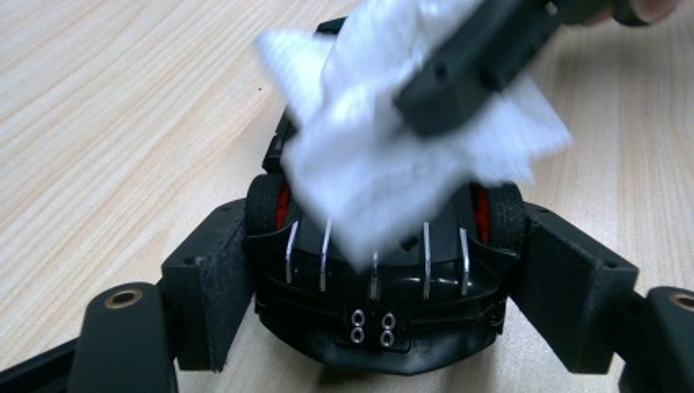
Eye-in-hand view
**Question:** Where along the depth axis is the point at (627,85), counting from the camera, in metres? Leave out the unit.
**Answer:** 0.165

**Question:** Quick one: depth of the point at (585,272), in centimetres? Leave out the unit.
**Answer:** 6.5

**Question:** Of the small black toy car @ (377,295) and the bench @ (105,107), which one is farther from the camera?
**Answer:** bench

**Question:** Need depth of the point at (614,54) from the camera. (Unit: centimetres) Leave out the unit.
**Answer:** 17.8

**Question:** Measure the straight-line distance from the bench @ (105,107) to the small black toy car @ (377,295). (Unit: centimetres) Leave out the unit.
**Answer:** 17.1

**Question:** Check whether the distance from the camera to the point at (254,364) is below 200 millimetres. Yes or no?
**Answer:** Yes.

